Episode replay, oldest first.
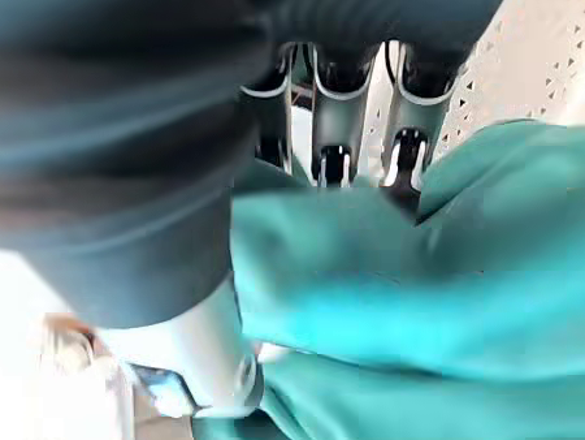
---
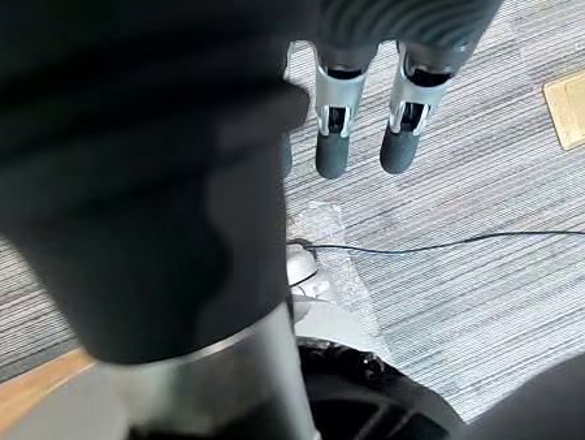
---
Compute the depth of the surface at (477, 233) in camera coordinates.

Somewhere near 67.8 cm.

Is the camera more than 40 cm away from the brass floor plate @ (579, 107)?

yes

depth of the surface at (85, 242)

Roughly 6.5 cm from the viewpoint.

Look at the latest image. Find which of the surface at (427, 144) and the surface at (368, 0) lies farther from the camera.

The surface at (427, 144) is more distant.

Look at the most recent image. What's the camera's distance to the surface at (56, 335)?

About 62.0 cm from the camera.

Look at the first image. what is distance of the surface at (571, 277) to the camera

That's 9.7 cm.

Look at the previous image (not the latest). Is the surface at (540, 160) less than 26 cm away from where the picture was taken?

yes

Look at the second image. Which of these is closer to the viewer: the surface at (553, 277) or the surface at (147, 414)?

The surface at (147, 414) is the nearer one.

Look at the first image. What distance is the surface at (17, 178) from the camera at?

5.2 cm.

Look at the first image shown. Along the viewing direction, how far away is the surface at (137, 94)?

About 4.8 cm from the camera.

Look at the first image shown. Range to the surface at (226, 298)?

About 8.1 cm from the camera.

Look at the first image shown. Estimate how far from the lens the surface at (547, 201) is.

Somewhere near 10.4 cm.

